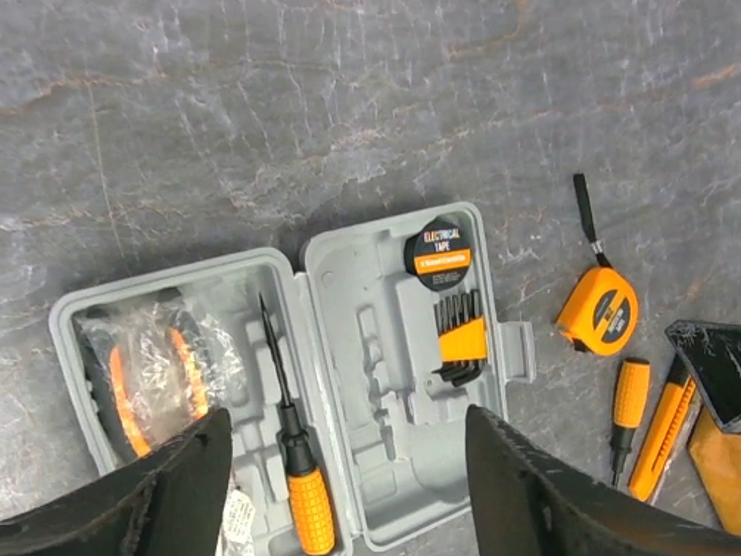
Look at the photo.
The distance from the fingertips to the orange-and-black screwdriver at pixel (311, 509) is 20 cm.
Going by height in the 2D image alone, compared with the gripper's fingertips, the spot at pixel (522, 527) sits lower.
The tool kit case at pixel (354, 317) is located 20 cm from the end effector's fingertips.
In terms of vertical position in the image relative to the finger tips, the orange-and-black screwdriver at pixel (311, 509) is further down.
